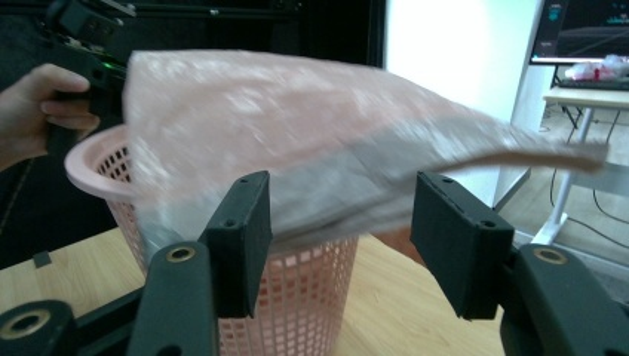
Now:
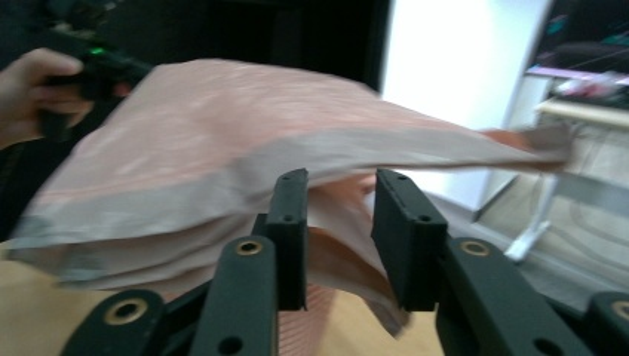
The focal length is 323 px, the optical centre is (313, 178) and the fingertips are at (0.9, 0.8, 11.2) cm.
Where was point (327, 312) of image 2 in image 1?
[342, 311]
